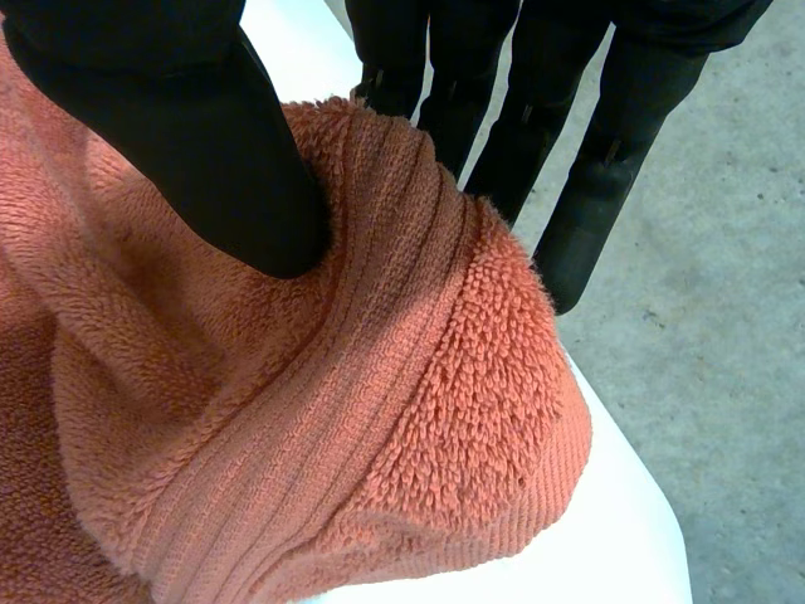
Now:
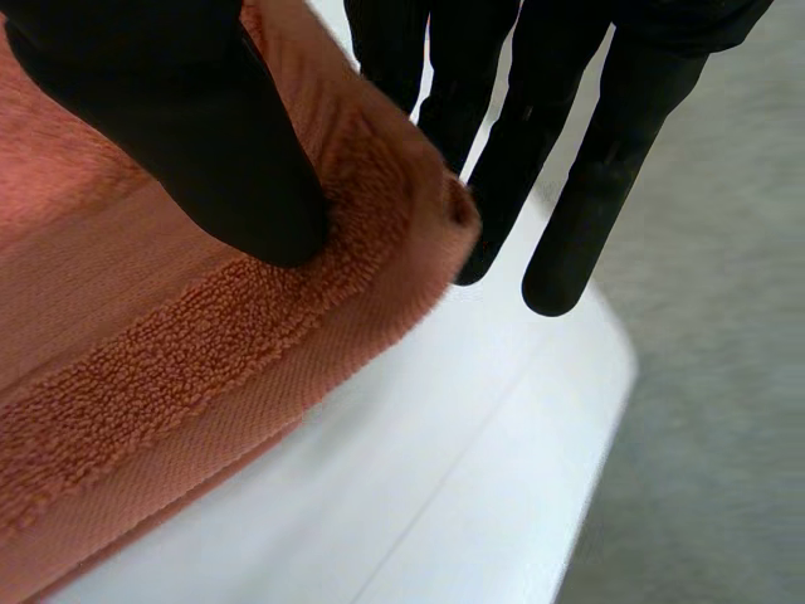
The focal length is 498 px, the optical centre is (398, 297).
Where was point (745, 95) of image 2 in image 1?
[787, 259]
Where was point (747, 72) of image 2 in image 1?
[788, 240]
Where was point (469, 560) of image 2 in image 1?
out of view
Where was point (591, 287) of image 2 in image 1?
[636, 435]
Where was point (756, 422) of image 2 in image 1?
out of view
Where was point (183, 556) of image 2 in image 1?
out of view
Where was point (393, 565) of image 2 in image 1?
out of view
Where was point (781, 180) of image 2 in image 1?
out of view
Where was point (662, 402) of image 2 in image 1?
[717, 559]
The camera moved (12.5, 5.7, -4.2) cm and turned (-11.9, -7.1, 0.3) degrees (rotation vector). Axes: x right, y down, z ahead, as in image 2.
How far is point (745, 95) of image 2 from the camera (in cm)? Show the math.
Same point in image 1: (787, 259)
Lens distortion: small
Without the rotation = (787, 259) rotated by (11.9, 7.1, -0.3) degrees = (917, 138)
Shift in x = 917 - 745 = 172 px
Pixels from centre = 917 - 398 = 519 px
Depth = (focal length × move right - pixels from centre × move ahead) / shift = (498 × 12.5 - 519 × (-4.2)) / 172 = (6225 - (-2179.8)) / 172 = 8404.8 / 172 = 48.9 cm
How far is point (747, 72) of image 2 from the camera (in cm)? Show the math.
Same point in image 1: (788, 240)
Lens distortion: small
Without the rotation = (788, 240) rotated by (11.9, 7.1, -0.3) degrees = (923, 114)
Shift in x = 923 - 747 = 176 px
Pixels from centre = 923 - 398 = 525 px
Depth = (focal length × move right - pixels from centre × move ahead) / shift = (498 × 12.5 - 525 × (-4.2)) / 176 = (6225 - (-2205)) / 176 = 8430 / 176 = 47.9 cm
